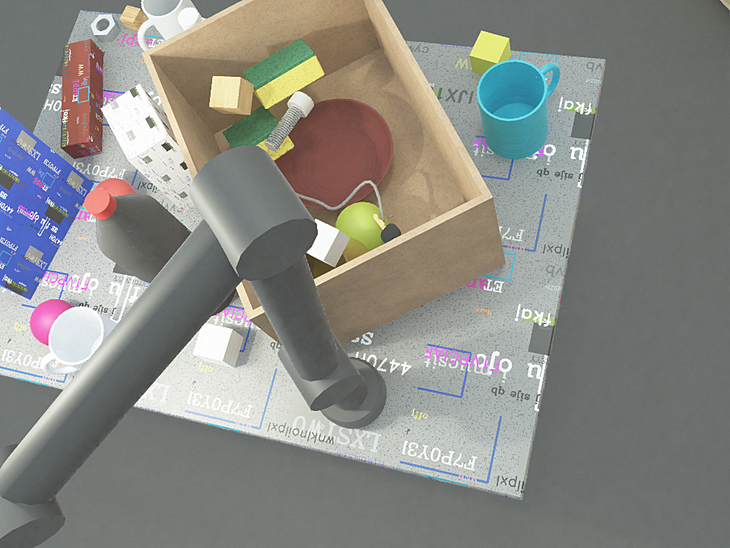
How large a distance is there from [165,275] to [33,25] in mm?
2096

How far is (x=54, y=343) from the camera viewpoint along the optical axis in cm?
113.3

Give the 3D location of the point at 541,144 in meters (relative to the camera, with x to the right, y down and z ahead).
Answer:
(0.240, -0.177, 1.167)

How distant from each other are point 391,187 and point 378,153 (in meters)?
0.054

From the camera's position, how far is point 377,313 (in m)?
1.096

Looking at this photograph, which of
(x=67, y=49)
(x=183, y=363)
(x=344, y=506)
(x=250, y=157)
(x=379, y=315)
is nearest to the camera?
(x=250, y=157)

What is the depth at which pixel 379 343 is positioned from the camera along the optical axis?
113.7 centimetres

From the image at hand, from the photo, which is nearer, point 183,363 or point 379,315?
point 379,315

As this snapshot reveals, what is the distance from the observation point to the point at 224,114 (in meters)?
1.265

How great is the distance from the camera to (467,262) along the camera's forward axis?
1070 millimetres

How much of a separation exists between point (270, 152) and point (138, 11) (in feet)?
1.357

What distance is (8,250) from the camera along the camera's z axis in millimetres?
1200

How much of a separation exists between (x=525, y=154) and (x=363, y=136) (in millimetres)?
233

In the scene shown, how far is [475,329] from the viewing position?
43.89 inches

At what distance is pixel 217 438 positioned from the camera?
1925mm

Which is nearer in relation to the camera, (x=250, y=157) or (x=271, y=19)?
(x=250, y=157)

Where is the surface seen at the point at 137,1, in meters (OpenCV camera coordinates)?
(-0.635, -0.757, 2.385)
